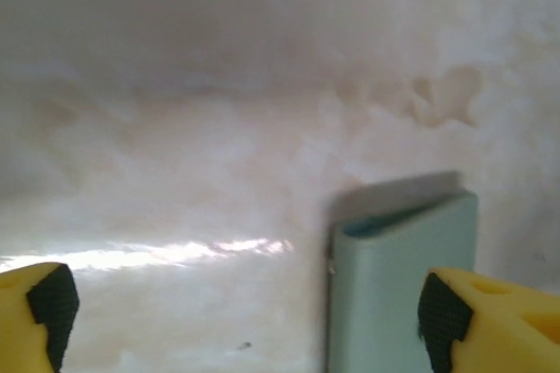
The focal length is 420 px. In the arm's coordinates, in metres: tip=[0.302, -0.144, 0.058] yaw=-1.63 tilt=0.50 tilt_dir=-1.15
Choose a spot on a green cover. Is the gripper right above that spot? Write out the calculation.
Green cover: at (384, 254)
Going straight down, the gripper lands at: (184, 211)
Gap right in the picture ≈ 0.072 m
Gap up in the picture ≈ -0.024 m
Picture right, in the arm's axes = (cos(yaw), sin(yaw)) = (cos(-1.63), sin(-1.63)) = (-0.059, -0.998)
Picture up, in the arm's axes = (-sin(yaw), cos(yaw)) = (0.998, -0.059)
Move = gap right * picture right + gap up * picture up = 0.072 * (-0.059, -0.998) + (-0.024) * (0.998, -0.059) = (-0.028, -0.070) m
Target = tip + move = (0.302, -0.144) + (-0.028, -0.070) = (0.274, -0.214) m
Length of the move = sqrt((-0.028)^2 + (-0.070)^2) = 0.075 m
Lined up (within 0.02 m)? 0.075 >= 0.02, so no
